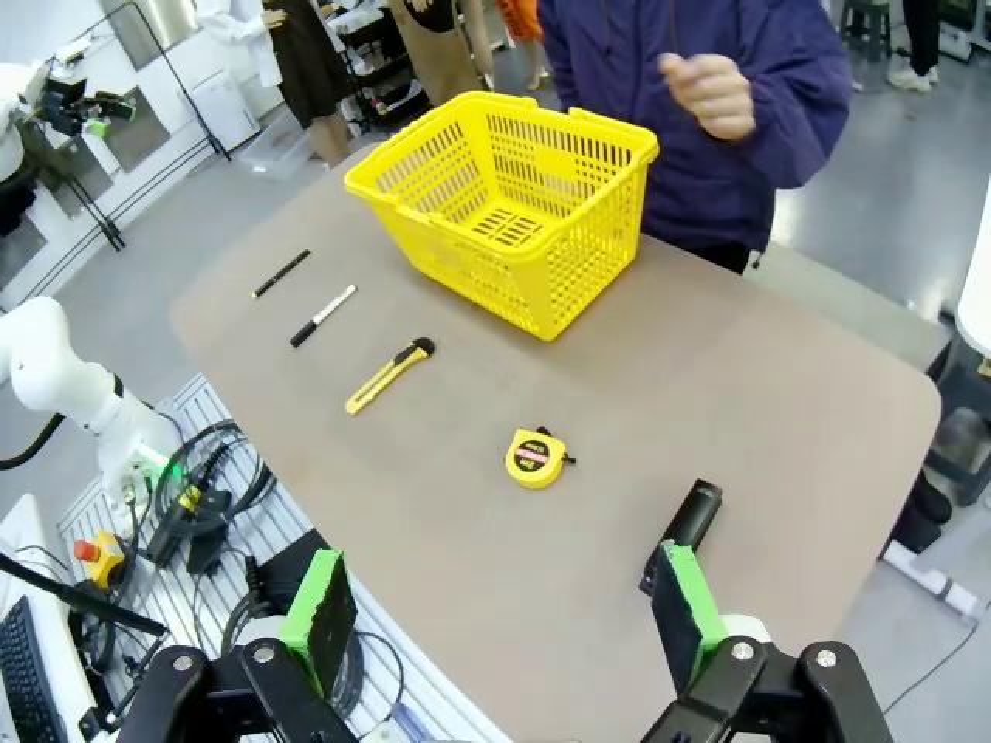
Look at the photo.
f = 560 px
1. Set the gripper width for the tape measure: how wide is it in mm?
I'd estimate 61 mm.
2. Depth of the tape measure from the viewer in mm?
That's 593 mm.
